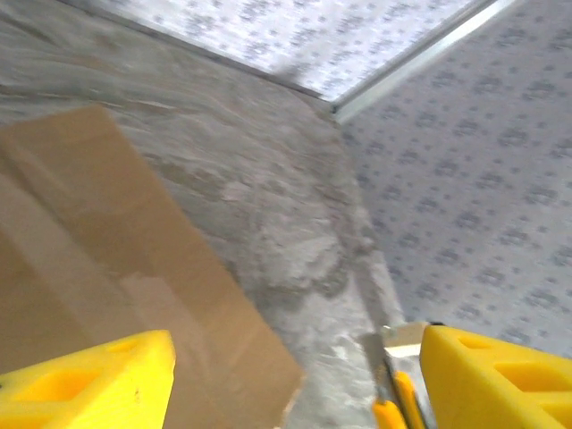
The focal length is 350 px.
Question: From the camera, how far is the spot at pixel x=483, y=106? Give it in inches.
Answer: The depth is 26.6 in.

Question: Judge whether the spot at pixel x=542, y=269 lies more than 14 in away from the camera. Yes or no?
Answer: Yes.

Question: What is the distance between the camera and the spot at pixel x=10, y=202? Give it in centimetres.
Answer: About 16.7 cm from the camera.

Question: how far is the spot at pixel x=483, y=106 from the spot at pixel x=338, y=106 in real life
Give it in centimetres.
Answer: I get 32.5 cm.

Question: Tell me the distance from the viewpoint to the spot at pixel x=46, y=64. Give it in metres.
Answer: 0.378 m or so.

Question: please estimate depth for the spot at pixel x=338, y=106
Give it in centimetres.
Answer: Depth: 86.8 cm.

